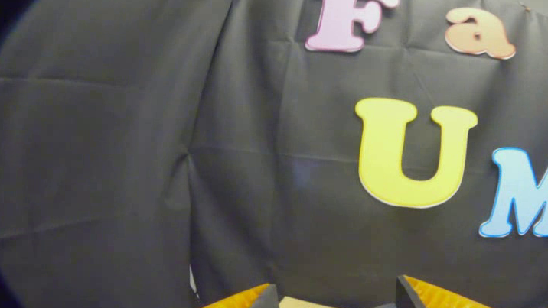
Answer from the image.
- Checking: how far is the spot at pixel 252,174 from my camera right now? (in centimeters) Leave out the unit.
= 77.0
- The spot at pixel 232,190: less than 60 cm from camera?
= No.
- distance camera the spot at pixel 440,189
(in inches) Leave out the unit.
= 21.9
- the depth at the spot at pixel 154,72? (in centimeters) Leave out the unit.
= 66.4
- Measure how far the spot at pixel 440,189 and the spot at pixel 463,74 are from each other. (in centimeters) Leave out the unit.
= 41.1
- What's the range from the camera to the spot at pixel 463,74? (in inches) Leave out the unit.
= 21.1
